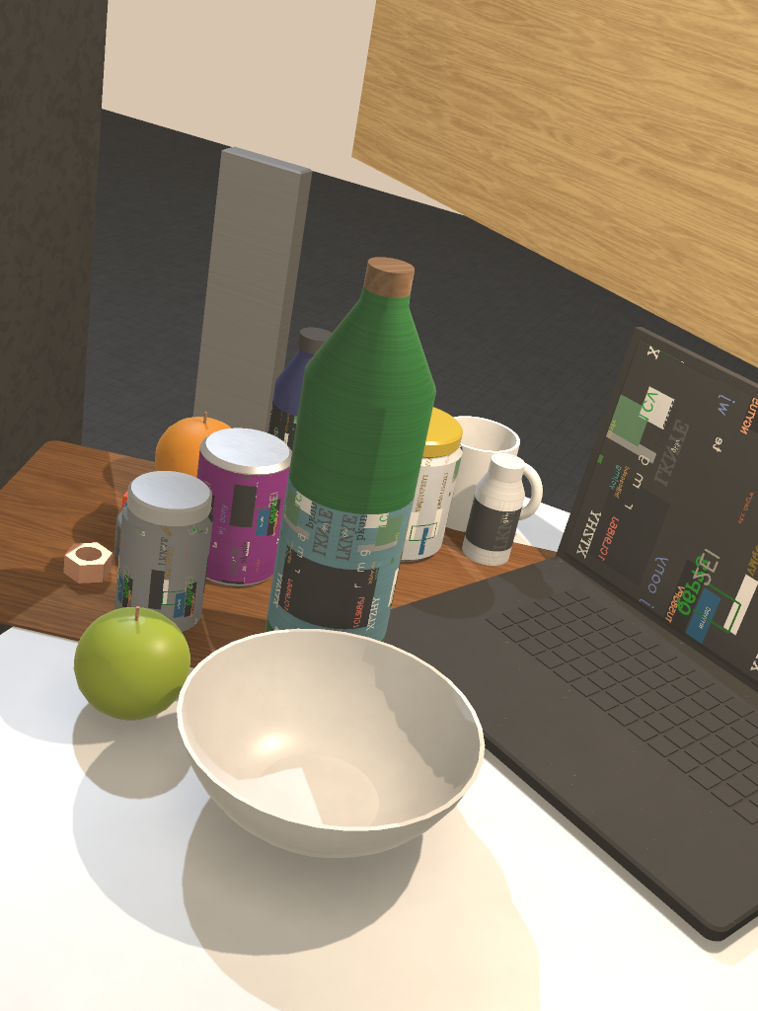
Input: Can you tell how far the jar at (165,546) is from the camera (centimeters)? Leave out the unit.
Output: 86.5
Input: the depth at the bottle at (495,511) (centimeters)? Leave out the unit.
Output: 105.9
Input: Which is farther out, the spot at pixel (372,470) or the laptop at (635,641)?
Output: laptop at (635,641)
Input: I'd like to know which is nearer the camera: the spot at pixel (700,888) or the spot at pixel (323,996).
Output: spot at pixel (323,996)
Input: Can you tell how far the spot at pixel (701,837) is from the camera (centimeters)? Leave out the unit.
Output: 79.9
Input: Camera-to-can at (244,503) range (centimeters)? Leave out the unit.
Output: 94.4
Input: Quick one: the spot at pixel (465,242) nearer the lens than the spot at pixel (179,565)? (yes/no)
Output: no
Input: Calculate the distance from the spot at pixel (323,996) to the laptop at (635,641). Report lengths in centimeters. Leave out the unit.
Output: 43.9
